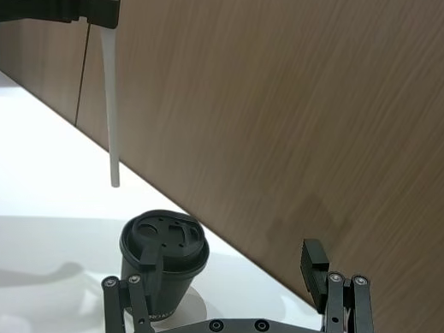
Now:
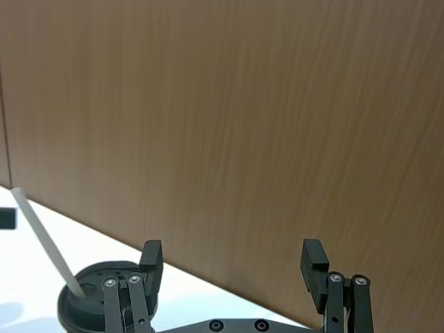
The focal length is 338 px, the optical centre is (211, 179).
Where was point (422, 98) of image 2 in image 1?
out of view
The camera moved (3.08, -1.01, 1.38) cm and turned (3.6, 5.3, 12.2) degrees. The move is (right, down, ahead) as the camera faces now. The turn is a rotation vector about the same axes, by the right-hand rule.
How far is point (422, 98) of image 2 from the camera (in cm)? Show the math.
Same point in image 1: out of view, so can't triangulate
Depth by eye: about 26.2 cm
